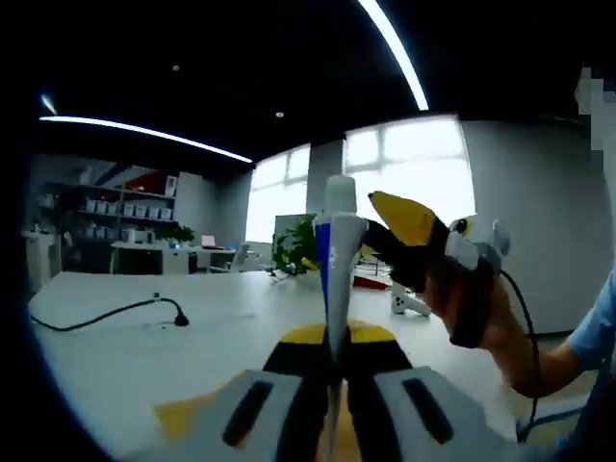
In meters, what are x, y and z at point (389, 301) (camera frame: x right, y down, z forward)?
(0.225, 0.247, 0.722)

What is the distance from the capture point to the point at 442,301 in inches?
6.91

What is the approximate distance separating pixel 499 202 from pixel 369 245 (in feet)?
7.653

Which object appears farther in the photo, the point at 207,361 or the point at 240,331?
the point at 240,331

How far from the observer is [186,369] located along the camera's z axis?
19.7 cm

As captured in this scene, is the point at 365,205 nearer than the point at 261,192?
Yes

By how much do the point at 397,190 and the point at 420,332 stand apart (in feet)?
7.289

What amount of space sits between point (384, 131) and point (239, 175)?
3.556 meters

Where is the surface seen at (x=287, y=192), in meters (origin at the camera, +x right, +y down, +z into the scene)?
(-0.751, -0.768, 3.450)

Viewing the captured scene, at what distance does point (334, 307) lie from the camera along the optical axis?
8.6 centimetres

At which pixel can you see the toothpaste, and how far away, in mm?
(334, 280), 86 mm

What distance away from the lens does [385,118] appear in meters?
2.435

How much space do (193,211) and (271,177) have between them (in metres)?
2.354

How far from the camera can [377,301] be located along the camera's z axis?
723 mm

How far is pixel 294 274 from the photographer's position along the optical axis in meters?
1.199

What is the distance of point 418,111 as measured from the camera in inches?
85.20

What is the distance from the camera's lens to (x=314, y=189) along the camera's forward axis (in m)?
3.065
